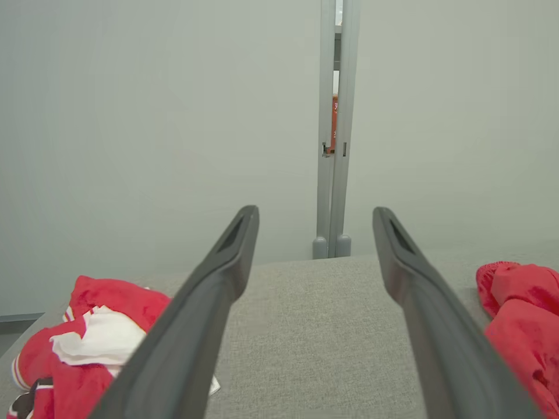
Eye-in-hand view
**Question:** Estimate the distance between the camera and point (516,102). Tell me briefly.
**Answer:** About 26.0in from the camera.

**Question:** Point (5,89) to point (113,267), how far? Tell me briefly.
**Answer:** Somewhere around 17.6in.

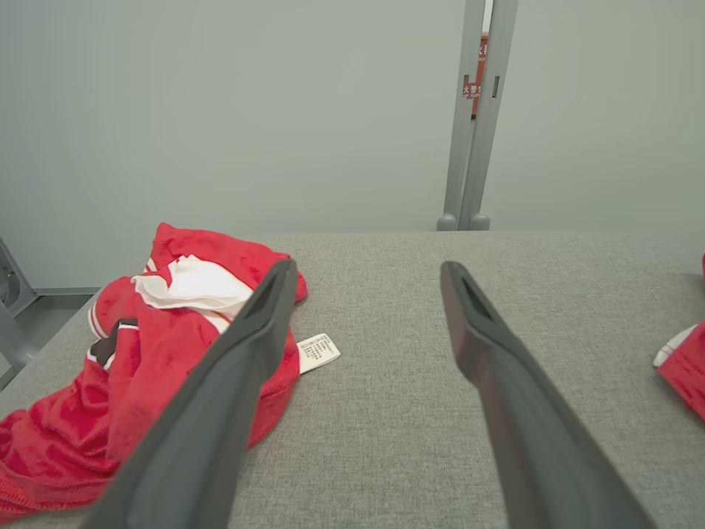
**Question:** Estimate the distance between the camera and point (127,270). Tell me briefly.
**Answer:** About 31.5in from the camera.

**Question:** The grey post at pixel (479,146) to point (52,440), how far? Tell me briefly.
**Answer:** Somewhere around 27.0in.

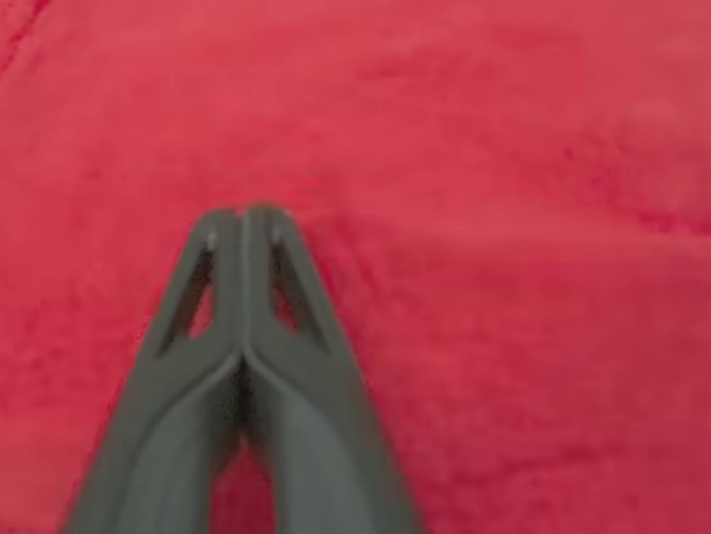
**Question:** Estimate the distance between the camera and the folded garment at pixel (479,120). Tell me briefly.
**Answer:** About 4.4in from the camera.

**Question:** Point (436,403) to the folded garment at pixel (479,120), how far? Tell me briefly.
**Answer:** Somewhere around 1.6in.

